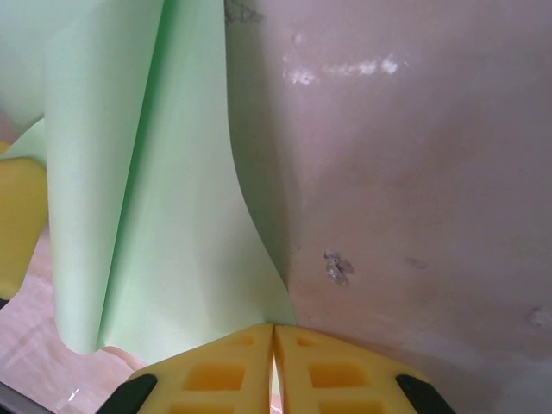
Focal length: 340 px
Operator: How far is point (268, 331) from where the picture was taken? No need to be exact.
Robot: Estimated at 8 cm.
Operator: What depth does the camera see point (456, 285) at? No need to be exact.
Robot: Estimated at 6 cm.
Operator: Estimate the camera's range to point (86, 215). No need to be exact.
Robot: Roughly 8 cm from the viewpoint.
